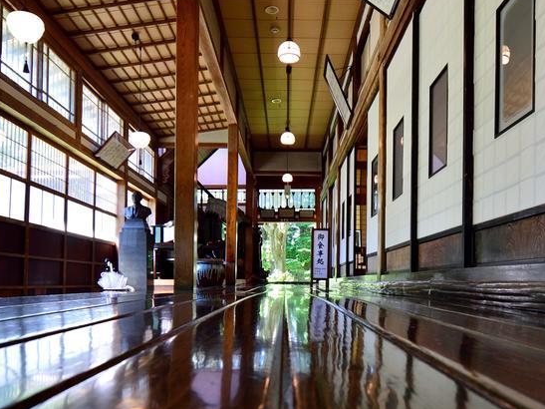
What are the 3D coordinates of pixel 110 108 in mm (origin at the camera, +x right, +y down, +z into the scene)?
(-2702, -1555, 8221)

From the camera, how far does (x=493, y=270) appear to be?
1.99m

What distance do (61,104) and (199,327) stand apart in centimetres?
648

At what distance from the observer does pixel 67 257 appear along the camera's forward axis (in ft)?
22.2

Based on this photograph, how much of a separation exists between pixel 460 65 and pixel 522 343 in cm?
255

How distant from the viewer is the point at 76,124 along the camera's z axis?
695 centimetres

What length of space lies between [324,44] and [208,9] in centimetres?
203

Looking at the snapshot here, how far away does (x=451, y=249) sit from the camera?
2.93m

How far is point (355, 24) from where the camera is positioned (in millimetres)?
6290

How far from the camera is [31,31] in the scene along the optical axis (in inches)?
176

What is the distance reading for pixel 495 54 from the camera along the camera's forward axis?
8.25 feet

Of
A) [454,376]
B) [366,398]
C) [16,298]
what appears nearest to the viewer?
[366,398]

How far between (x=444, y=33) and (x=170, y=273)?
18.0 feet

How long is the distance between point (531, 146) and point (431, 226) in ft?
4.37

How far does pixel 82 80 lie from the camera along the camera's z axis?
7.17m

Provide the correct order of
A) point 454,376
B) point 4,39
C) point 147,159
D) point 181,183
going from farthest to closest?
point 147,159 > point 4,39 > point 181,183 > point 454,376

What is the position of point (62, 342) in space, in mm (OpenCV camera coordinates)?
(-313, 207, 692)

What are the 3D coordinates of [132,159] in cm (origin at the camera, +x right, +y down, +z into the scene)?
(-264, -81, 918)

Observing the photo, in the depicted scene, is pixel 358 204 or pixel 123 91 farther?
pixel 123 91

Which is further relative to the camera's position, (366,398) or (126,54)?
(126,54)

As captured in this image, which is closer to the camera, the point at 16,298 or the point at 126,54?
the point at 16,298

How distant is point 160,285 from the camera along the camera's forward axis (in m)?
5.33

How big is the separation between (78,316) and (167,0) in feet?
18.0
